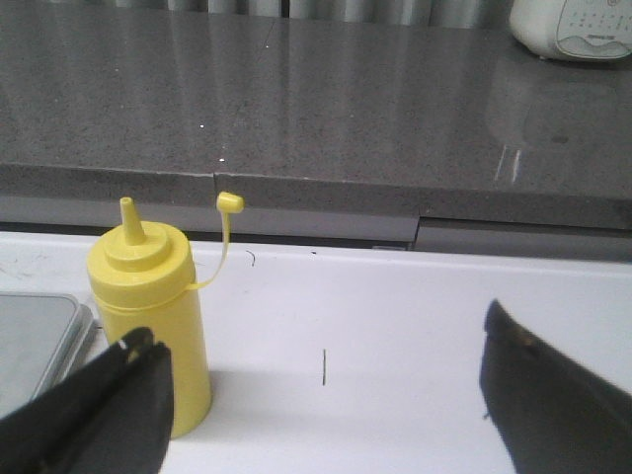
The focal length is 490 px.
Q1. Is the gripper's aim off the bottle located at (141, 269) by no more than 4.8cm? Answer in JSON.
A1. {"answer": false}

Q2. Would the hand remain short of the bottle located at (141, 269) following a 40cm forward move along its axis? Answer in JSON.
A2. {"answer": false}

